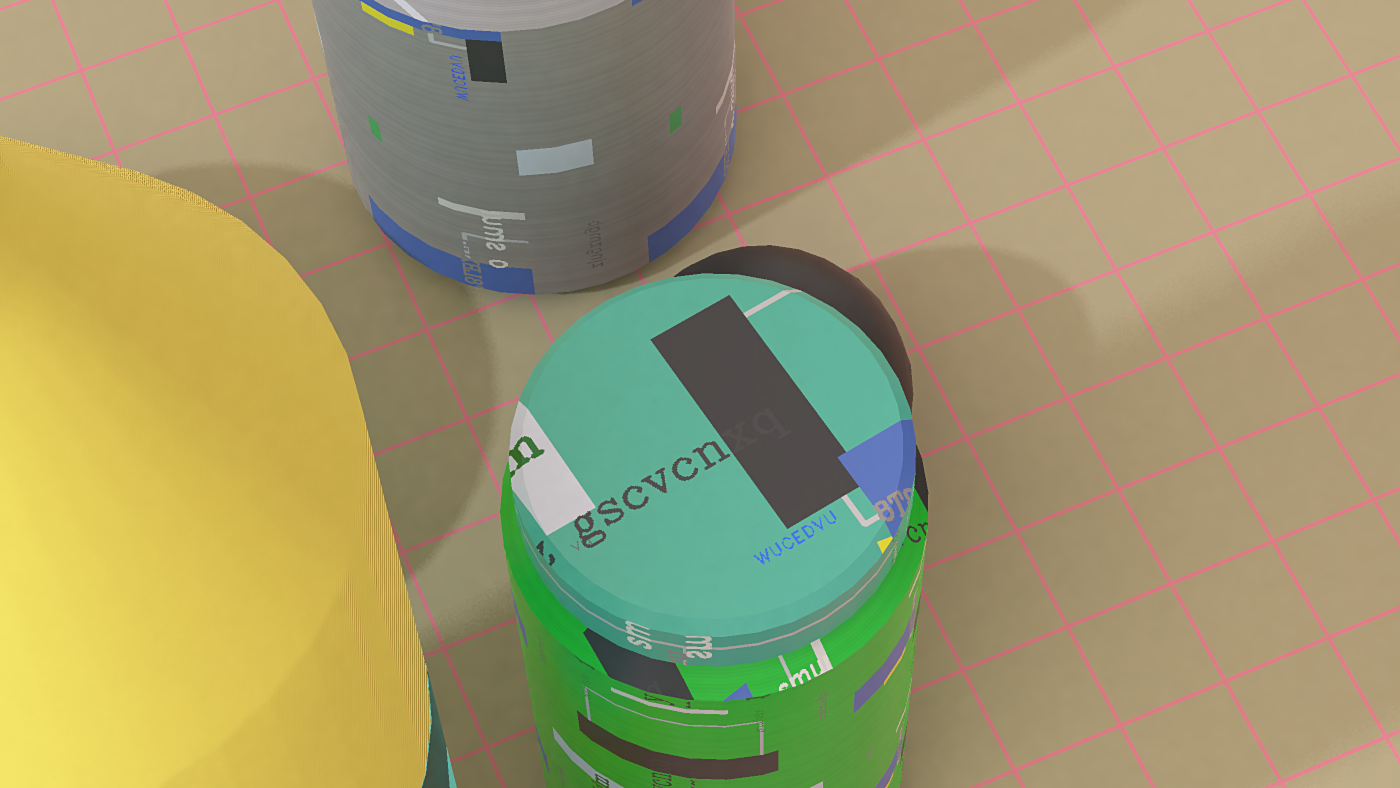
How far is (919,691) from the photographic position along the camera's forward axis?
1.953 ft

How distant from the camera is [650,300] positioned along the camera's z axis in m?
0.480

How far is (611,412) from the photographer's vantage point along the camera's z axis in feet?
1.545

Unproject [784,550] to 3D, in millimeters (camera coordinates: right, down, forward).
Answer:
(12, 23, 460)

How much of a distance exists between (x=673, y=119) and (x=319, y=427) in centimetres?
25.3

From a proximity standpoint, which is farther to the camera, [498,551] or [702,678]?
[498,551]

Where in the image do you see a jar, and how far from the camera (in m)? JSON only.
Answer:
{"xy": [716, 543], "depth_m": 0.461}

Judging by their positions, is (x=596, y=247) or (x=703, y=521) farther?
(x=596, y=247)

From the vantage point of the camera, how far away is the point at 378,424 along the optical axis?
0.624 m

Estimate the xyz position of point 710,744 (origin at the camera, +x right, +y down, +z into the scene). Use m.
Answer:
(0.002, 0.055, 0.486)

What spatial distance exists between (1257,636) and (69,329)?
334 millimetres

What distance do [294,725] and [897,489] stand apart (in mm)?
133

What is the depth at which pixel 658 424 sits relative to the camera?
18.50 inches

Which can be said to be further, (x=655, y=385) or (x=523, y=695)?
(x=523, y=695)

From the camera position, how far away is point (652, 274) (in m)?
0.639

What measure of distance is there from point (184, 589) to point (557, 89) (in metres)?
0.247

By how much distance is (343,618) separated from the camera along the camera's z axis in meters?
0.358

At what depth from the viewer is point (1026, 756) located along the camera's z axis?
1.931 feet
